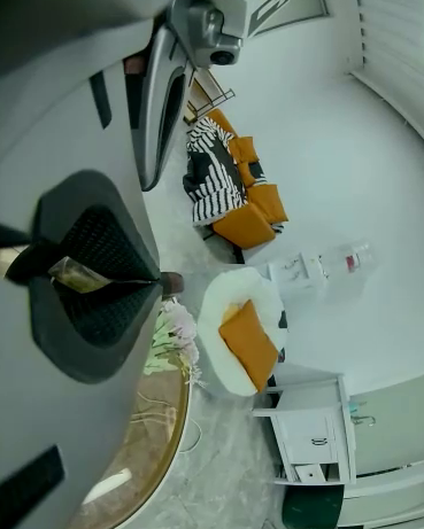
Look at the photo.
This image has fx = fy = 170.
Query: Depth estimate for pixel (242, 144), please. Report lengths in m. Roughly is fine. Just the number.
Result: 2.0
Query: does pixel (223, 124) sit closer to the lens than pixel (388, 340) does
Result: No.
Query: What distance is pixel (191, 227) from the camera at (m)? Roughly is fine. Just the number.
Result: 1.5
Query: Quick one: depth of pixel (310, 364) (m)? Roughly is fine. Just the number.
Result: 1.3
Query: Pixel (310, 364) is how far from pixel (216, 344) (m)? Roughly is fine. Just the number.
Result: 1.1
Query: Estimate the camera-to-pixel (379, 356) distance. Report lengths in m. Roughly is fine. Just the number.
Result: 0.9
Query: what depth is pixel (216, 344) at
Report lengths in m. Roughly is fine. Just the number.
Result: 0.9
